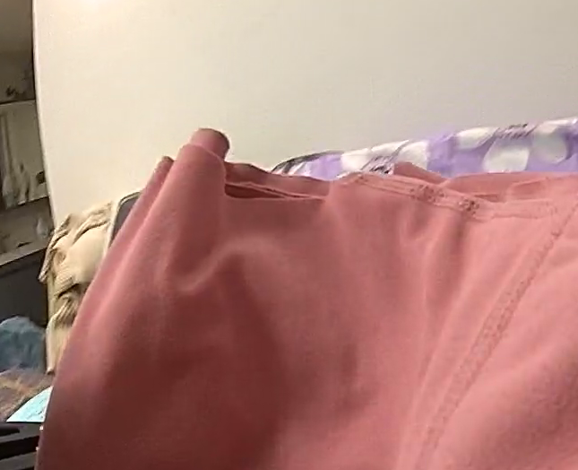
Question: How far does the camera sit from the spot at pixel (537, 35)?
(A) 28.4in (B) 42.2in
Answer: B

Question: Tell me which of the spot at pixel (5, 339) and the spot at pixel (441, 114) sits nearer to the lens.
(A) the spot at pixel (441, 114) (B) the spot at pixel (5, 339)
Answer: A

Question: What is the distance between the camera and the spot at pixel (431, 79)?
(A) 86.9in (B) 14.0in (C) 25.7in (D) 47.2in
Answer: D

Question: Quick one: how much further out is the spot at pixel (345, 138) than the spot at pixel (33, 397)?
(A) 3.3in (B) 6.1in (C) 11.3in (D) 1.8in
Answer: C

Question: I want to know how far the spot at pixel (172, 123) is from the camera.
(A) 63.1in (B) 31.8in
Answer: A

